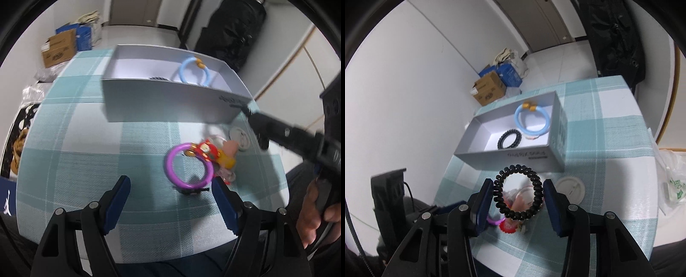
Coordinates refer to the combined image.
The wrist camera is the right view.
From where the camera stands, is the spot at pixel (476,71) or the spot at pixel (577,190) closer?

spot at pixel (577,190)

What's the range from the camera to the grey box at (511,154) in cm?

15.6

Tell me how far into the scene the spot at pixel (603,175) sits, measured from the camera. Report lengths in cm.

13.1

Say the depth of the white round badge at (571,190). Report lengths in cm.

14.3

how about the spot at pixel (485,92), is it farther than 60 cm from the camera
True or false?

true

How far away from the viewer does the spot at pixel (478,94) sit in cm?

108.0

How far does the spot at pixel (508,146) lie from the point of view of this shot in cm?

24.7

